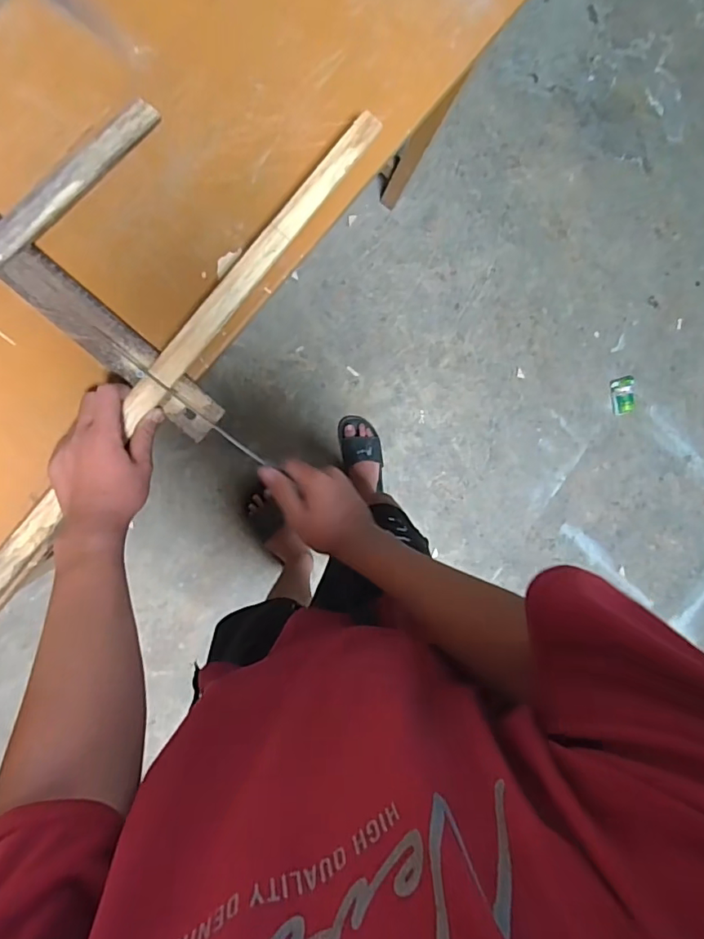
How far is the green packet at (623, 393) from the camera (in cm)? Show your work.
Endpoints: (622, 377), (622, 415)
True size ~ 11.4 cm
Apparent size = 415 - 377 = 38 px
Focal length ~ 530 px
Depth = focal length * true size / apparent size = 530 * 11.4 / 38 = 159.0 cm
